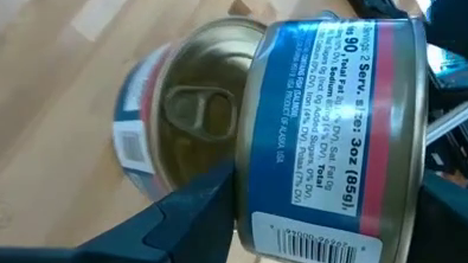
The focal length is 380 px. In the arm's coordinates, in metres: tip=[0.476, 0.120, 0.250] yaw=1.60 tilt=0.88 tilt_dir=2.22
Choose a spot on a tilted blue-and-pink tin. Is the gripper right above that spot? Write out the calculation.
Tilted blue-and-pink tin: at (331, 145)
Where the gripper would land: (148, 164)
Error right in the picture ~ -0.016 m, after correcting for the viewing angle (in raw pixels, the point is right of the landing spot)
Error up in the picture ~ 0.006 m
Picture right, in the arm's axes = (cos(yaw), sin(yaw)) = (cos(1.60), sin(1.60)) = (-0.029, 1.000)
Picture up, in the arm's axes = (-sin(yaw), cos(yaw)) = (-1.000, -0.029)
Move = error right * picture right + error up * picture up = -0.016 * (-0.029, 1.000) + 0.006 * (-1.000, -0.029) = (-0.006, -0.016) m
Goal = tip + move = (0.476, 0.120) + (-0.006, -0.016) = (0.470, 0.104) m
Length of the move = sqrt((-0.006)**2 + (-0.016)**2) = 0.017 m
Lined up (within 0.02 m)? 0.017 < 0.02, so yes
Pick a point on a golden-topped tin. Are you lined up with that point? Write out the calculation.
Golden-topped tin: at (187, 120)
Where the gripper would land: (148, 164)
Error right in the picture ~ -0.008 m, after correcting for the viewing angle (in raw pixels, the point is right of the landing spot)
Error up in the picture ~ 0.017 m
Picture right, in the arm's axes = (cos(yaw), sin(yaw)) = (cos(1.60), sin(1.60)) = (-0.029, 1.000)
Picture up, in the arm's axes = (-sin(yaw), cos(yaw)) = (-1.000, -0.029)
Move = error right * picture right + error up * picture up = -0.008 * (-0.029, 1.000) + 0.017 * (-1.000, -0.029) = (-0.017, -0.008) m
Goal = tip + move = (0.476, 0.120) + (-0.017, -0.008) = (0.459, 0.112) m
Length of the move = sqrt((-0.017)**2 + (-0.008)**2) = 0.019 m
Lined up (within 0.02 m)? 0.019 < 0.02, so yes
